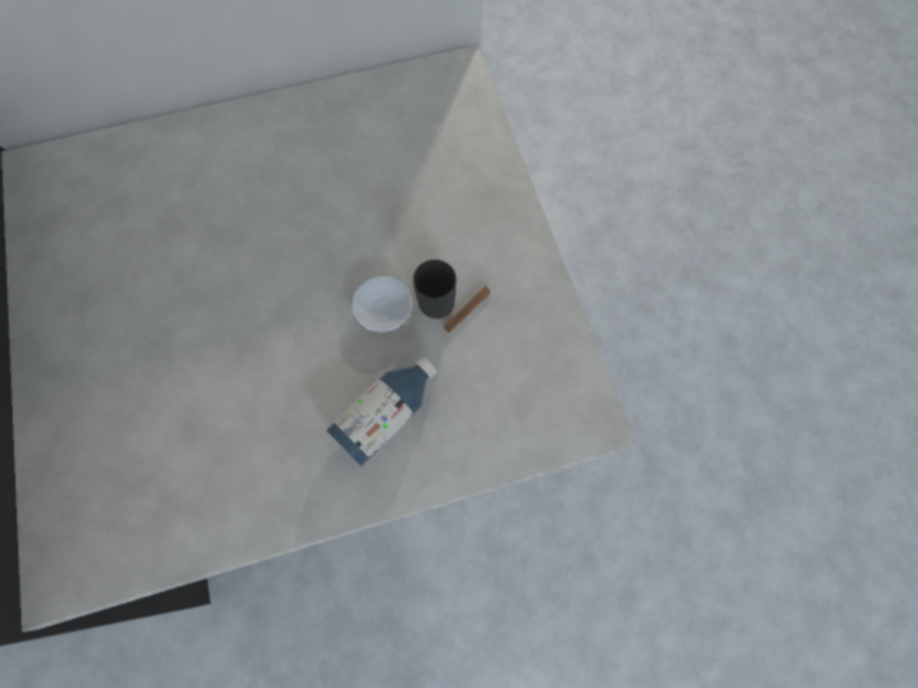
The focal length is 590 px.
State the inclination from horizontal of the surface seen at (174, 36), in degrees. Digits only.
90

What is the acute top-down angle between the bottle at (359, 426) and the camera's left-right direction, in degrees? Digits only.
46

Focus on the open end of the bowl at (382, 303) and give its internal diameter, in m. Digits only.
0.08

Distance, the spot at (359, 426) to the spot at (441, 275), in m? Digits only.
0.26

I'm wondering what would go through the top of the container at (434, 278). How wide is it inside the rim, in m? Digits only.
0.06

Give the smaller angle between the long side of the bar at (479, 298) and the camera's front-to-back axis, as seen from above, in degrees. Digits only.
43

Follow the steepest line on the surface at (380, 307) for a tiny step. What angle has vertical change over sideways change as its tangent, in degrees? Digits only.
1

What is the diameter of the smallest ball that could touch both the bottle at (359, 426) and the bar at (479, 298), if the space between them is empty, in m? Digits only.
0.06

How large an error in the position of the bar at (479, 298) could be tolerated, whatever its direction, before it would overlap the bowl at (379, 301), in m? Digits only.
0.05

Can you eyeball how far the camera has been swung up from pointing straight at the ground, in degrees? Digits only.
20

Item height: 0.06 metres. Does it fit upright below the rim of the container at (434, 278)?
yes

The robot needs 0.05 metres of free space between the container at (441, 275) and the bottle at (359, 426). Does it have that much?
yes

